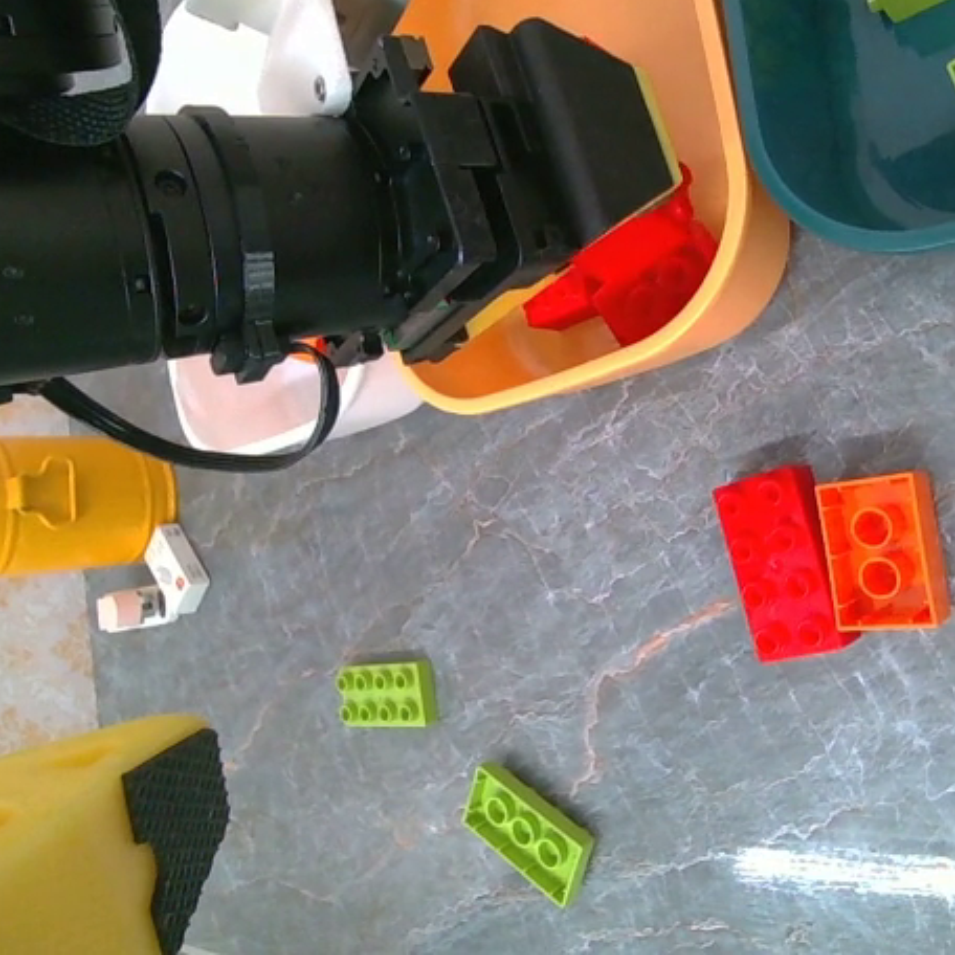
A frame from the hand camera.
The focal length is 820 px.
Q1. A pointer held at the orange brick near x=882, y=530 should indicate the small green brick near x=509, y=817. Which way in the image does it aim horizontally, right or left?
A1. left

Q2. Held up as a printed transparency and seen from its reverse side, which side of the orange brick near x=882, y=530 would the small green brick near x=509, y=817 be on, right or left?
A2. right

